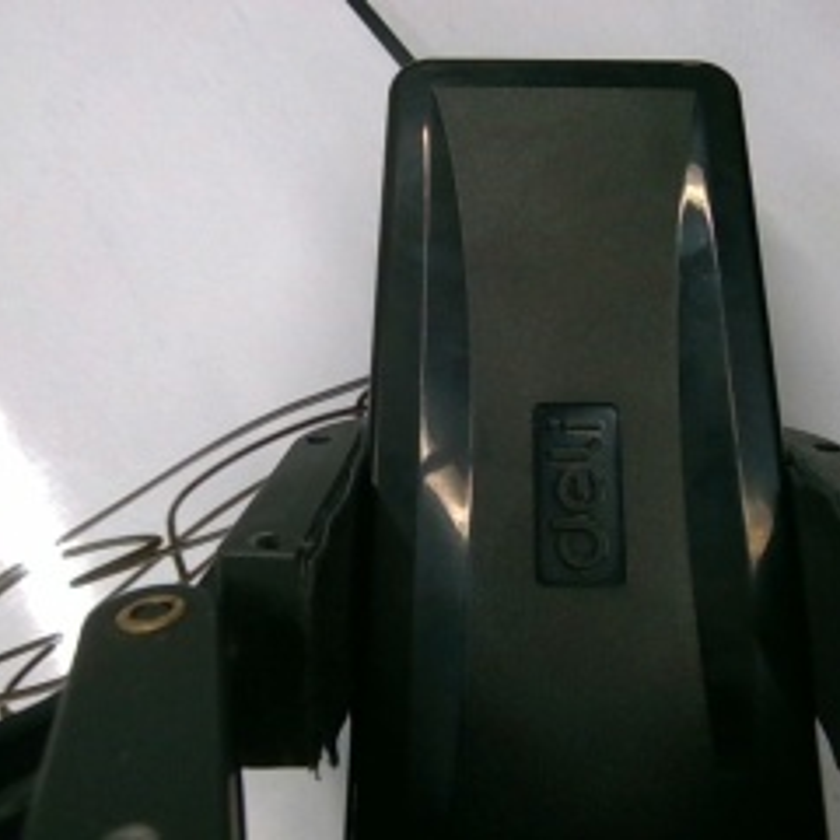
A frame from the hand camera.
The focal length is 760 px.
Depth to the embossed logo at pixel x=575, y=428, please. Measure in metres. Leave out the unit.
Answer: 0.081
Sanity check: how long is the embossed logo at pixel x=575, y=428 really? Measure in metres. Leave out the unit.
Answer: 0.019
